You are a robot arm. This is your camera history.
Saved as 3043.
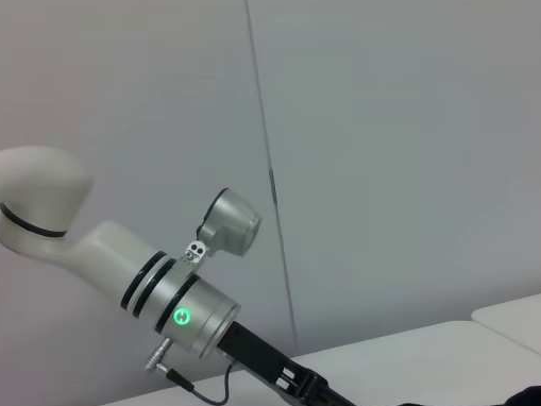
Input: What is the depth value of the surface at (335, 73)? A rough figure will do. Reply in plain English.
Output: 79 centimeters, roughly.
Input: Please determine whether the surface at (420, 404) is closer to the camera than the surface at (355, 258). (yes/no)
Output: yes
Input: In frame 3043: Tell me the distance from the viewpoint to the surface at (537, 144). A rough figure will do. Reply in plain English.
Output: It's about 86 centimeters away.
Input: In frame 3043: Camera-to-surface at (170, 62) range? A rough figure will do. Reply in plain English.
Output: It's 75 centimeters away.
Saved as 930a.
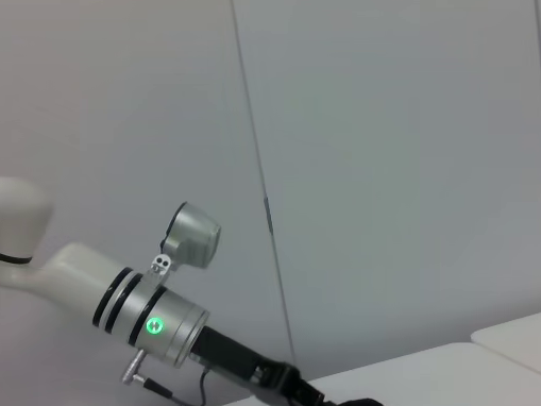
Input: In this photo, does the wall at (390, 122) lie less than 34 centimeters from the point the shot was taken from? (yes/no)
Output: no
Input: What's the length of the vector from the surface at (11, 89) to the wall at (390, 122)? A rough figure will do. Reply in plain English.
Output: Best guess: 45 centimeters.
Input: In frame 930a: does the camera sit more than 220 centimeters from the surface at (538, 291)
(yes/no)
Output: no
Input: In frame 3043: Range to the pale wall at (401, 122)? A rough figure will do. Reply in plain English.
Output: The camera is 82 centimeters from the pale wall at (401, 122).
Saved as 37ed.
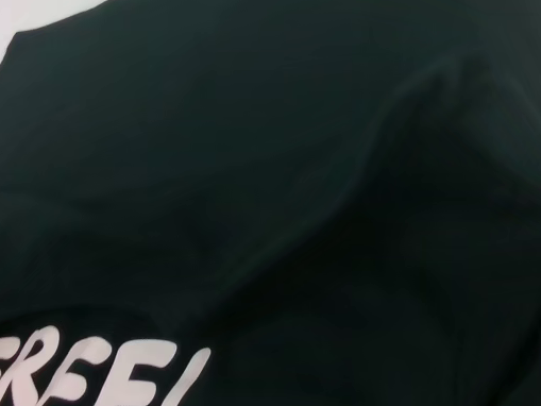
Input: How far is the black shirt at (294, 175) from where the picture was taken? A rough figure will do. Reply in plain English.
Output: Close to 34 centimeters.
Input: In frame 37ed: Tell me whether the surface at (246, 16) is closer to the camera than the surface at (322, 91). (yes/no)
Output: no
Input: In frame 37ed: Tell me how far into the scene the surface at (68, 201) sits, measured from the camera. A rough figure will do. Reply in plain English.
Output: Roughly 41 centimeters from the viewpoint.
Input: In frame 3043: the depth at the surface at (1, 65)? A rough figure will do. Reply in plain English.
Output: 71 centimeters, roughly.
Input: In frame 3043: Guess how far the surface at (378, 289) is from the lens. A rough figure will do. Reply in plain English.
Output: It's 85 centimeters away.
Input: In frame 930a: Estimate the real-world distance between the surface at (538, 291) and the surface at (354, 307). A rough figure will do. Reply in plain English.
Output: Straight line: 27 centimeters.
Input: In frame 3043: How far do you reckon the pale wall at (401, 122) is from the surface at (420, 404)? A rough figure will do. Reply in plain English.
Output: Somewhere around 36 centimeters.
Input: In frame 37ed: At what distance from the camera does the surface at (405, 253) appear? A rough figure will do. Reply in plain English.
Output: The camera is 28 centimeters from the surface at (405, 253).
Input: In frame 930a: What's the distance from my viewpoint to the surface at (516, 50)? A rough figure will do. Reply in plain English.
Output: 84 centimeters.
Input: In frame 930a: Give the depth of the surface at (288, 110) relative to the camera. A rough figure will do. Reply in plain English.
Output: 79 centimeters, roughly.
